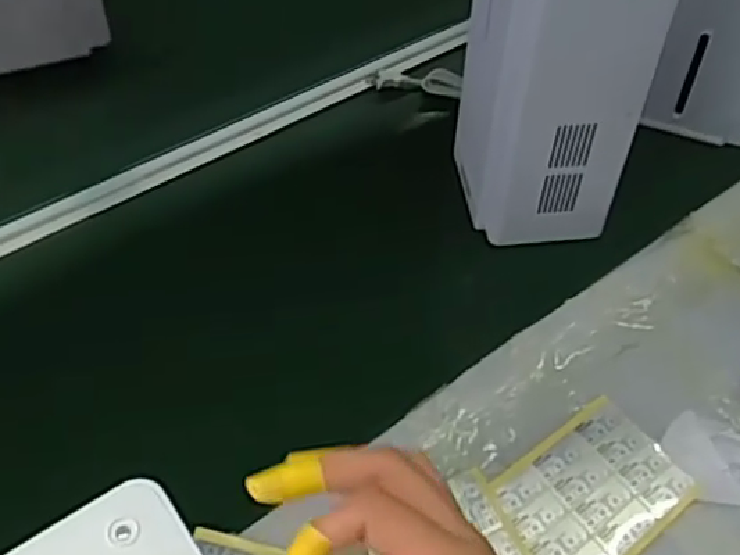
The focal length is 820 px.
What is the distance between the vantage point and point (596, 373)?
2.581ft

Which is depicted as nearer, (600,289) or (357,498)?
(357,498)

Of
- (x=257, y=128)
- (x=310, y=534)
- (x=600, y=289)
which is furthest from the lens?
(x=257, y=128)

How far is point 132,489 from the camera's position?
0.337 m

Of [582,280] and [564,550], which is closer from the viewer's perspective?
[564,550]

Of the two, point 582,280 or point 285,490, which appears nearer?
point 285,490

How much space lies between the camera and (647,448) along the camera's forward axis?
0.736 m

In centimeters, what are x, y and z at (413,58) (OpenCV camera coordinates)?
(5.7, -28.9, 106.6)

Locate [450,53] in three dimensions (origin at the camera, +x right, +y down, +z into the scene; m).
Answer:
(0.106, -0.294, 1.056)

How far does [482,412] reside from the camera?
753 millimetres

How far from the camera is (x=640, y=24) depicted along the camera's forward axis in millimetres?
702

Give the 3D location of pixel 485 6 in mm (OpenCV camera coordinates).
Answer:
(115, -270, 798)

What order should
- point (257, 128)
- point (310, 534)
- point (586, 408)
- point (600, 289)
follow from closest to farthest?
point (310, 534)
point (586, 408)
point (600, 289)
point (257, 128)

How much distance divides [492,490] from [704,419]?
211 millimetres

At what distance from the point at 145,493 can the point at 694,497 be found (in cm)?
54.2

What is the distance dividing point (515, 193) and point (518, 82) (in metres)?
0.132

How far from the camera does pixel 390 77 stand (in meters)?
1.066

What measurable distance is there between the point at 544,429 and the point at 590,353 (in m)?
0.095

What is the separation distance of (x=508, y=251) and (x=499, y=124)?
16.3 centimetres

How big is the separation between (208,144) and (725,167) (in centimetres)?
65.1

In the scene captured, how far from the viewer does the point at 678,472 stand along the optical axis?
0.726 meters

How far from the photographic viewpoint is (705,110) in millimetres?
999

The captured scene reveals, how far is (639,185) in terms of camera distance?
105.5cm
